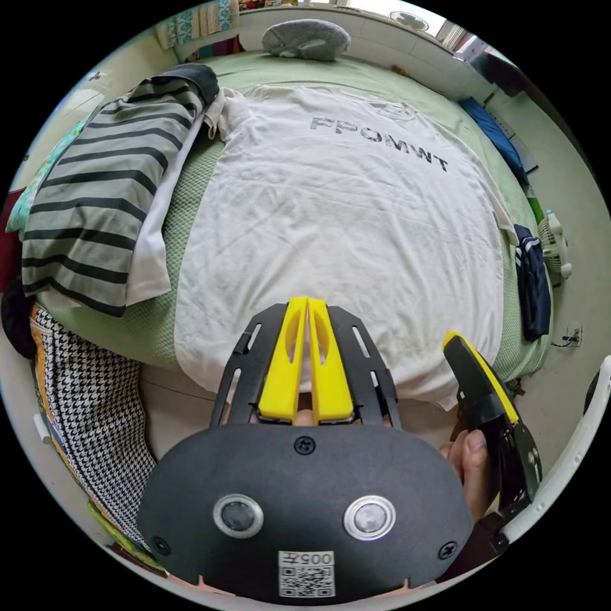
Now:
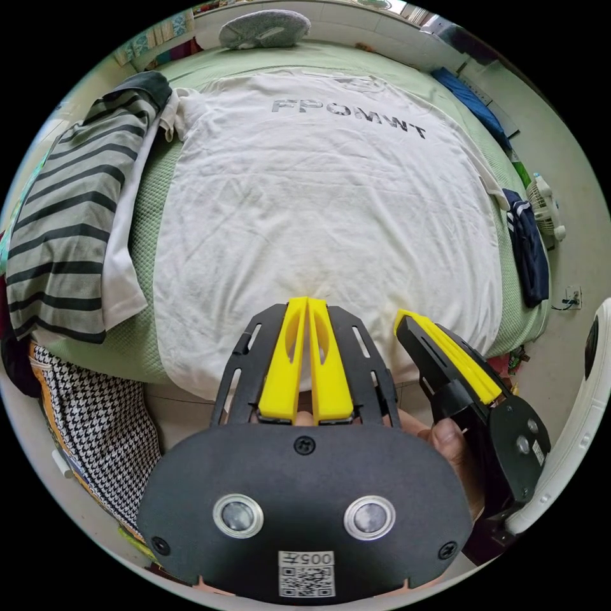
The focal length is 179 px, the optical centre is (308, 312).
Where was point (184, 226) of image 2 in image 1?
[218, 222]
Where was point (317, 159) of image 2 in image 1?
[347, 181]
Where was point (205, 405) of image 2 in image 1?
[199, 398]
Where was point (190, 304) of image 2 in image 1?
[215, 295]
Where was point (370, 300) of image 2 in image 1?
[381, 315]
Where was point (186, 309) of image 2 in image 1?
[210, 299]
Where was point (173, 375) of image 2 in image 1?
[183, 360]
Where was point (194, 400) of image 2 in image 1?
[189, 393]
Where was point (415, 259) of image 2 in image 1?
[425, 284]
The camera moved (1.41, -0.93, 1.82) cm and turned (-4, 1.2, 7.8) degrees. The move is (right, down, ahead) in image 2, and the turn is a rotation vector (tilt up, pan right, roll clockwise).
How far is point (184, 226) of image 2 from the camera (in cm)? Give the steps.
In image 1: (218, 222)
Lens distortion: too large to triangulate
Depth by eye ≈ 17.5 cm
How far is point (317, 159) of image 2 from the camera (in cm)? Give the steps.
In image 1: (347, 181)
Lens distortion: too large to triangulate
Depth by eye ≈ 18.9 cm
